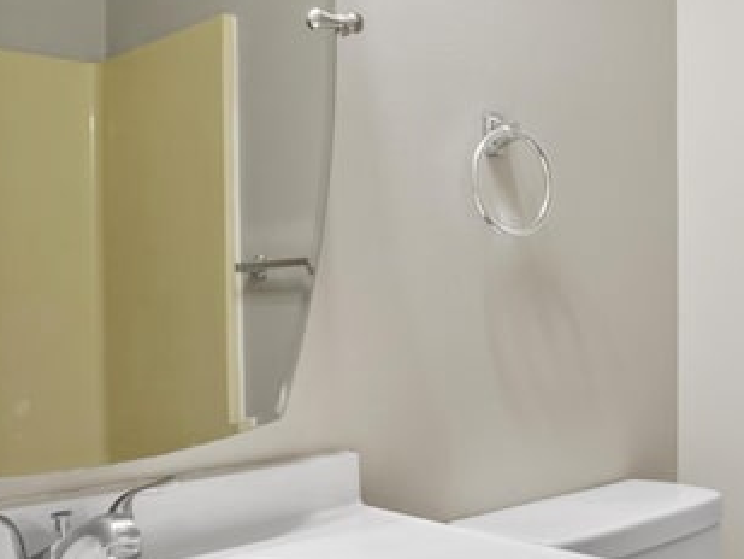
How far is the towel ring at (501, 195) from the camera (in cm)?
149.8
